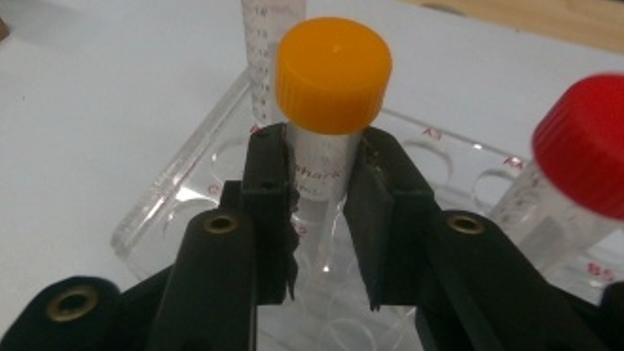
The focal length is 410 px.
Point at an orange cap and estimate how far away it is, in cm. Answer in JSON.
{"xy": [332, 57], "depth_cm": 6.0}
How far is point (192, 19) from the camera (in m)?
0.277
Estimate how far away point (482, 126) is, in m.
0.219
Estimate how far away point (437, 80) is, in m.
0.240
